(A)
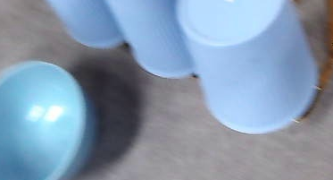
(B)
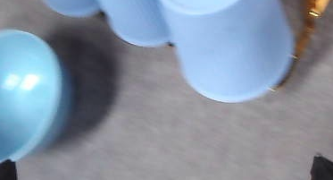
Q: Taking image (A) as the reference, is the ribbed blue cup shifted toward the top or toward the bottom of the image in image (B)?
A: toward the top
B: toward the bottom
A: A
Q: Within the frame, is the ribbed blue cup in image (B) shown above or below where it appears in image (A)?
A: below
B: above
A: B
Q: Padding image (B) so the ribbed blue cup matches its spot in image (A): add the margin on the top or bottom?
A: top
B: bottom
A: A
